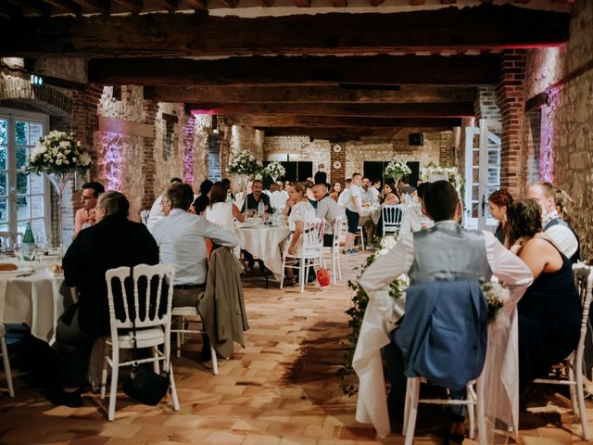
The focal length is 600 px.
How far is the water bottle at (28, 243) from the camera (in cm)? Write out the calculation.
Edge pixels: (29, 222), (26, 260)
Real size ≈ 28.5 cm
Size in the image = √((29 − 26)² + (260 − 222)²) = 38 px
Distance from the camera = focal length × real size ÷ size in the image = 600 × 28.5 ÷ 38 = 450.0 cm
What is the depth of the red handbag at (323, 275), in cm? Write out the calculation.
Edge pixels: (323, 267), (323, 287)
Real size ≈ 22.0 cm
Size in the image = 287 − 267 = 20 px
Distance from the camera = focal length × real size ÷ size in the image = 600 × 22.0 ÷ 20 = 660.0 cm
